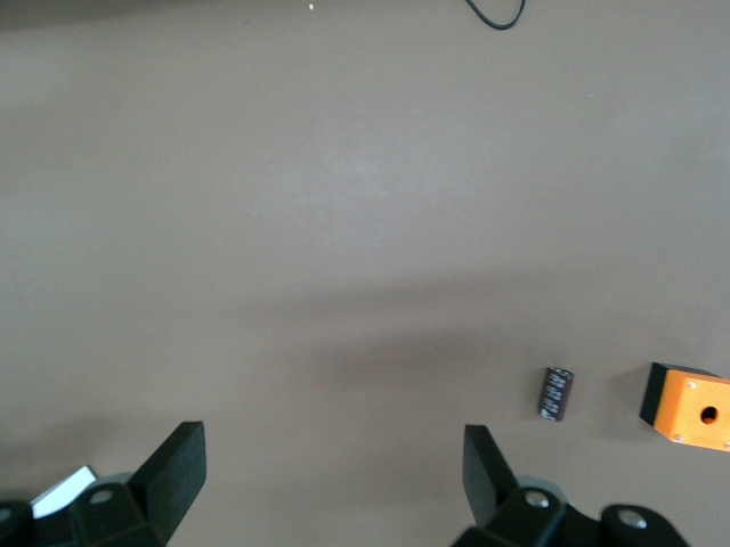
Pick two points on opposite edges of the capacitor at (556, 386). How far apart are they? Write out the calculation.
True size ≈ 6.5 cm
Endpoints: (548, 418), (561, 368)
Size in the image = √((561 - 548)² + (418 - 368)²) = 52 px
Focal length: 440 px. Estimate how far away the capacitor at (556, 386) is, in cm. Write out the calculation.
Distance = focal length × true size / size in the image = 440 × 6.5 / 52 = 55.0 cm
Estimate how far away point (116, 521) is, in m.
0.10
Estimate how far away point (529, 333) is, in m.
0.56
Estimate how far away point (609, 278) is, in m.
0.55
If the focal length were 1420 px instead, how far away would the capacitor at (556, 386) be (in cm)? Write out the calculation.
Distance = focal length × true size / size in the image = 1420 × 6.5 / 52 = 177.5 cm
